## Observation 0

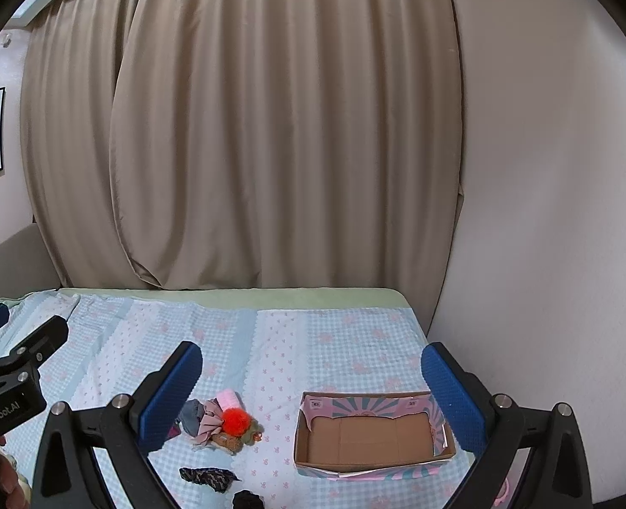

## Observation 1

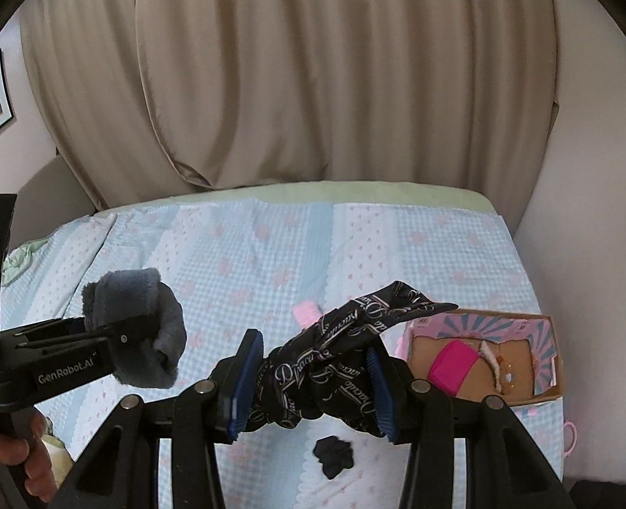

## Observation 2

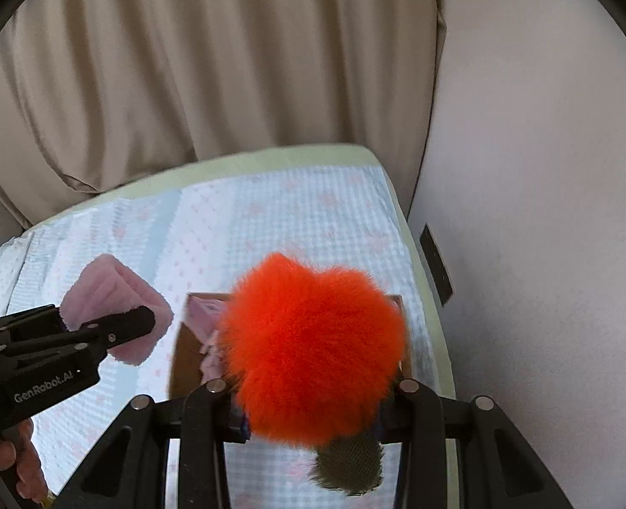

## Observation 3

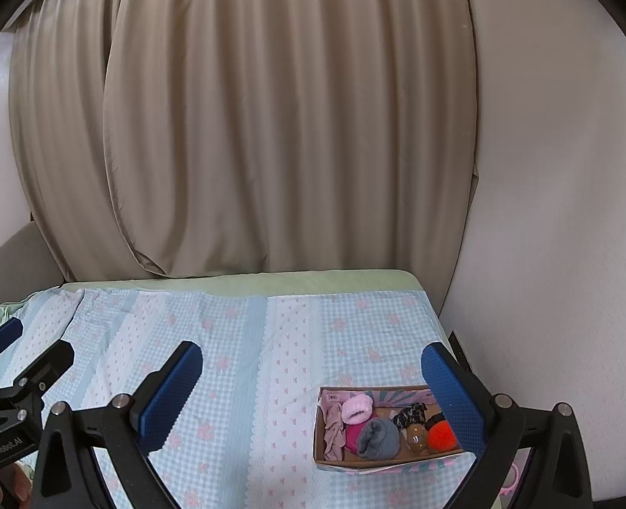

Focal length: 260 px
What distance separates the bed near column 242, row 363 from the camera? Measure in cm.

65.7

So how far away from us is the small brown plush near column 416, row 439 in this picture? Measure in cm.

41.5

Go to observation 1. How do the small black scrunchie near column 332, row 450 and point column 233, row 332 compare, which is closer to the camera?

small black scrunchie near column 332, row 450

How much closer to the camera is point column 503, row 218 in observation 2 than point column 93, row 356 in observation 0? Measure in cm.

22.6

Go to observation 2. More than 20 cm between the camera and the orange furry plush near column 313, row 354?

no

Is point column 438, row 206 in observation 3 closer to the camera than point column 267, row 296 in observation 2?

no

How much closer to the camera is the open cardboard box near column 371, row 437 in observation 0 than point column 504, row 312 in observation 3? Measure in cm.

13.6

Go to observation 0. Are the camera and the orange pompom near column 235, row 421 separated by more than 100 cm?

no

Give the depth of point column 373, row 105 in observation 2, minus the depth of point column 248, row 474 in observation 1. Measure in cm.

31.3

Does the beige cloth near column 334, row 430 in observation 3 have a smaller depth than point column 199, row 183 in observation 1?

yes

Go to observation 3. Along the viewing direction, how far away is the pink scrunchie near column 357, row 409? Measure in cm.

46.3

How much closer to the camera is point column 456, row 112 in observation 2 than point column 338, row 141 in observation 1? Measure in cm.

32.6

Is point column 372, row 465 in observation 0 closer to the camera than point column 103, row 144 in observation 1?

yes

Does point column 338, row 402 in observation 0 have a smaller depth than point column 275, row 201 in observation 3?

yes

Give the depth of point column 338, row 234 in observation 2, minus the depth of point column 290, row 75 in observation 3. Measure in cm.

-18.0

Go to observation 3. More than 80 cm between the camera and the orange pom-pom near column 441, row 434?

no

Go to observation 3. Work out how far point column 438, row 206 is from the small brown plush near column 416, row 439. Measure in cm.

73.5

